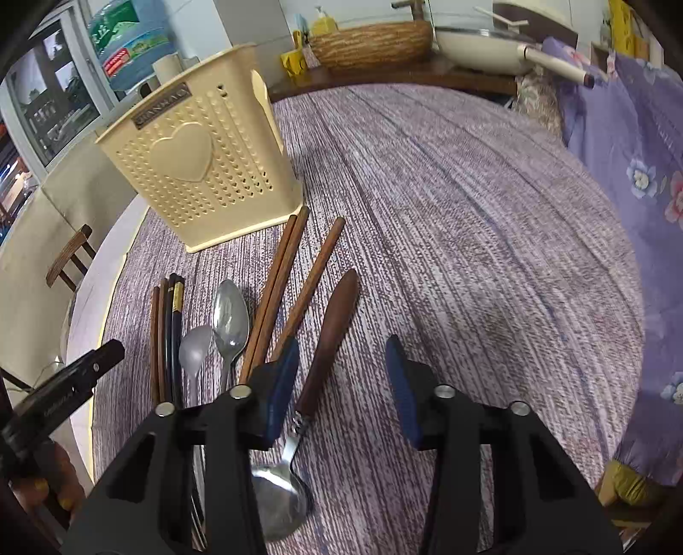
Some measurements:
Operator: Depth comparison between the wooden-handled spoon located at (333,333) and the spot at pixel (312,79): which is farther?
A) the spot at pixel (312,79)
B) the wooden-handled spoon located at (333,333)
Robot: A
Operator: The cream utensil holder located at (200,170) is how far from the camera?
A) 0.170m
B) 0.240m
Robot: A
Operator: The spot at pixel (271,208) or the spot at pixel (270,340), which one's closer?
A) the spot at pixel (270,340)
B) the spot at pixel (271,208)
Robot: A
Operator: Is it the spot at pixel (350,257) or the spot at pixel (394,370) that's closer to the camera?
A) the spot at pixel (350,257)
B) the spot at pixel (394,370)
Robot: B
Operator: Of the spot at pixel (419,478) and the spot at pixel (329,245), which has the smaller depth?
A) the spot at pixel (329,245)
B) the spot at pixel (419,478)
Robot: B
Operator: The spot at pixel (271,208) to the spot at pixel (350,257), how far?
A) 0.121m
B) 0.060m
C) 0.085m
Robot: C
